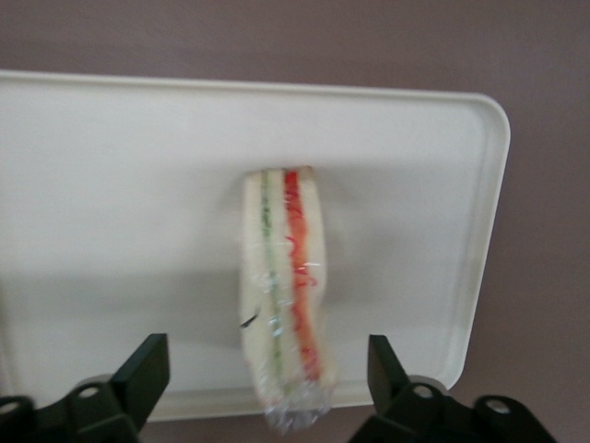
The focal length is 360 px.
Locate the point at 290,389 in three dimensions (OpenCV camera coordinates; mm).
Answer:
(-4, 93, 205)

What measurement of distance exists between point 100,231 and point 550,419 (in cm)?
45.4

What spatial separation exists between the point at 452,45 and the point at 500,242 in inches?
6.21

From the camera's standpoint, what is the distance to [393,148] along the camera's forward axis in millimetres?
259

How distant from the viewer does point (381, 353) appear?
0.130 metres

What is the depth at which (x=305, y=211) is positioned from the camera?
0.233 meters

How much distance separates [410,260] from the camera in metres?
0.288

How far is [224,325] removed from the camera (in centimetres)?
28.5

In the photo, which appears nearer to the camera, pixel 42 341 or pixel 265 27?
pixel 265 27

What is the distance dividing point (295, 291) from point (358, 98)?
13.8 cm

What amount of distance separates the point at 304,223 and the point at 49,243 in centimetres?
17.9

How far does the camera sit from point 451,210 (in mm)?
280

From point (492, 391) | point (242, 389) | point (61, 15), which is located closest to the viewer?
point (61, 15)

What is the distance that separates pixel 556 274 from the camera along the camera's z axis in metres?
0.311

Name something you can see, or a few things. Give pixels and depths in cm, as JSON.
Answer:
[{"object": "sandwich", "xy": [281, 295], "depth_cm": 21.5}, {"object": "tray", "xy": [92, 148], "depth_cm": 23.4}]

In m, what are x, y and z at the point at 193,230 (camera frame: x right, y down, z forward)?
(-0.076, 0.003, 0.259)

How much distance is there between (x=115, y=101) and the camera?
0.748ft

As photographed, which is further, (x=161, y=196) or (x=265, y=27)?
(x=161, y=196)
